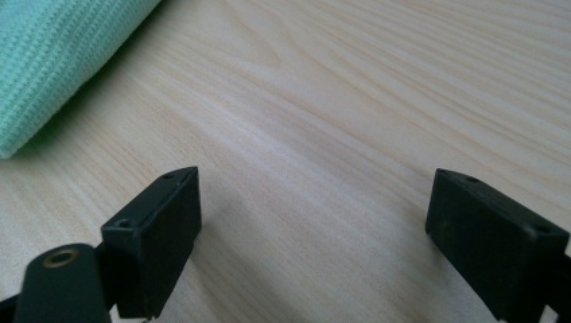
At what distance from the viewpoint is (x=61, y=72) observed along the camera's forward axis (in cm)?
11.4

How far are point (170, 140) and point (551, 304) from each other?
0.405 ft

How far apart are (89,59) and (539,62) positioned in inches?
8.17

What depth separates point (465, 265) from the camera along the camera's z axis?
0.073m

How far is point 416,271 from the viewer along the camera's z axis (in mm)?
95

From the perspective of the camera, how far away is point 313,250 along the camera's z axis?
9.9 cm

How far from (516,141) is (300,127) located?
89 mm

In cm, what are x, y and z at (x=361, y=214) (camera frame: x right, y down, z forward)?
(2.7, 1.9, 10.5)

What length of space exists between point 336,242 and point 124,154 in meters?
0.089

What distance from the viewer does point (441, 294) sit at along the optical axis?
0.301 ft

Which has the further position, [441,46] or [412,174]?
[441,46]

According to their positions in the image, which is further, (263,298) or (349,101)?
(349,101)

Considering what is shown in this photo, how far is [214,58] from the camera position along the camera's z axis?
0.143m

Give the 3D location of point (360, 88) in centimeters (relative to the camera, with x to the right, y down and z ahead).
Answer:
(3.4, -3.4, 13.4)

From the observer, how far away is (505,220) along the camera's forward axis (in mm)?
62

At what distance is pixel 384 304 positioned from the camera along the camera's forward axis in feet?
0.296

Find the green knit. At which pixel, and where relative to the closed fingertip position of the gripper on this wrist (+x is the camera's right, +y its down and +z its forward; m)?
[59,61], offset (-0.097, -0.046, 0.001)

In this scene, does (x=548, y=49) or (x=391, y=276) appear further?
(x=548, y=49)
